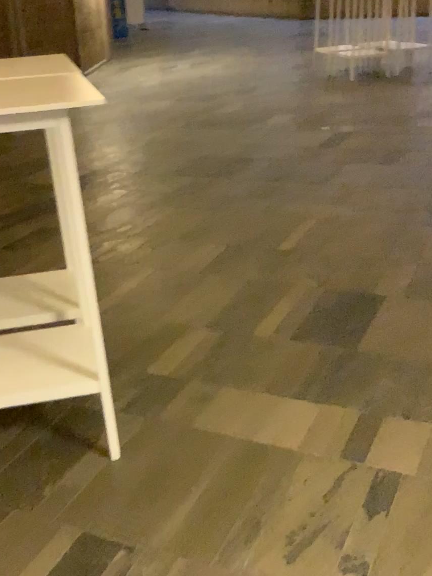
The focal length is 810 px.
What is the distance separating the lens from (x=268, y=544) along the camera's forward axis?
2240 millimetres

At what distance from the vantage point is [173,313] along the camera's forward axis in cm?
369

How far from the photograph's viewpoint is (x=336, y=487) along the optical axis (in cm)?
246

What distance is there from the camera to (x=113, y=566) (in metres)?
2.17

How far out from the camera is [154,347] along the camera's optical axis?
3.39 metres

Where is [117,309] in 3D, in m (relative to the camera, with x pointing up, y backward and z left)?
(-0.10, -3.75, 0.46)

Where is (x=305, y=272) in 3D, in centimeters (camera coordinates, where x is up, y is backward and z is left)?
(8, -409, -45)

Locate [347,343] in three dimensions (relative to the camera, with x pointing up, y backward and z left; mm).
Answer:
(-229, -3352, -537)

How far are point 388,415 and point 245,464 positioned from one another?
1.87 feet

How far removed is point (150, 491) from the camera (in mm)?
2475

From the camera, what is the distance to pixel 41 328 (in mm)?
2927

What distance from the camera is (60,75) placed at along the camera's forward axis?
2436 mm

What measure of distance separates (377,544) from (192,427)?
808 millimetres

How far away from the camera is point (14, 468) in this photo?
8.55 ft
